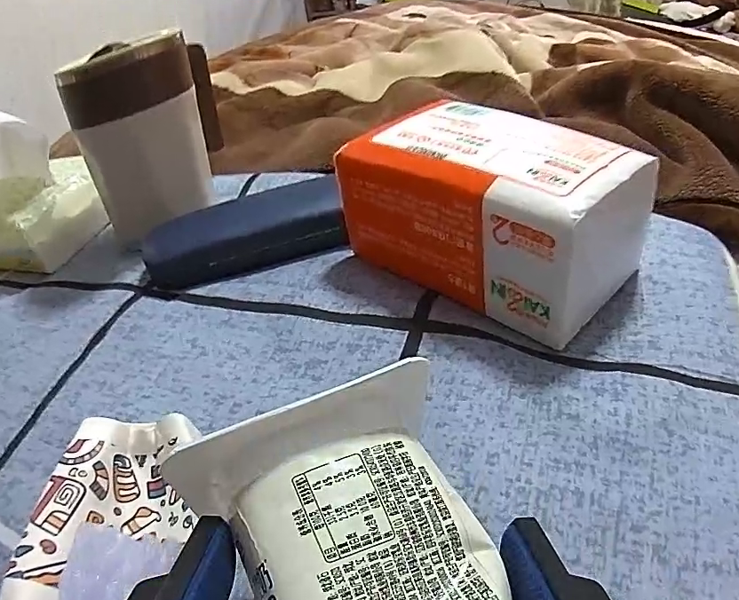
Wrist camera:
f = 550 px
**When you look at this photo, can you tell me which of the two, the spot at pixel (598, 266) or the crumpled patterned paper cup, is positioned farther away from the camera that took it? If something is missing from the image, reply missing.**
spot at pixel (598, 266)

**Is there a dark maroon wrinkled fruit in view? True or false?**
false

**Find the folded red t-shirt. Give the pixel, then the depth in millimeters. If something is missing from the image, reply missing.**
missing

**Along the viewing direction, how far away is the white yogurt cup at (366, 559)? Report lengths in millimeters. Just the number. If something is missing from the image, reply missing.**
94

